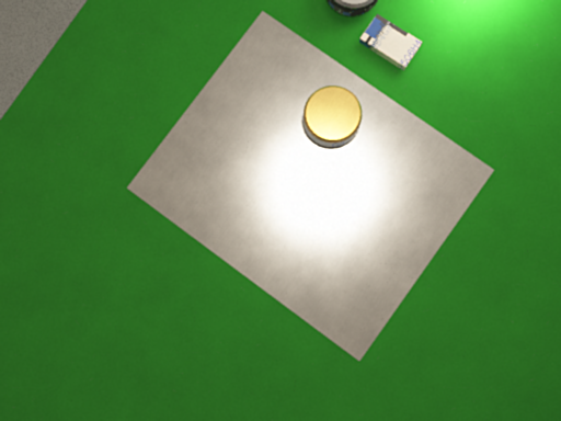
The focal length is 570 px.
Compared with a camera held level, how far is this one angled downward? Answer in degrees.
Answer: 83
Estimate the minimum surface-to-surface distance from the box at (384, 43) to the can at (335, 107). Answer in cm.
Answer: 8.1
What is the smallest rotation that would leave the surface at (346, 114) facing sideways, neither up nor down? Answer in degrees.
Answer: 90
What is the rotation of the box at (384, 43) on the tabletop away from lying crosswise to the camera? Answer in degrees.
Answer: 35
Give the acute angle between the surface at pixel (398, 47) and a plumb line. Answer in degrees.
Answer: 90
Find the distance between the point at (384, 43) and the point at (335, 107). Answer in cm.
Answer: 13.0
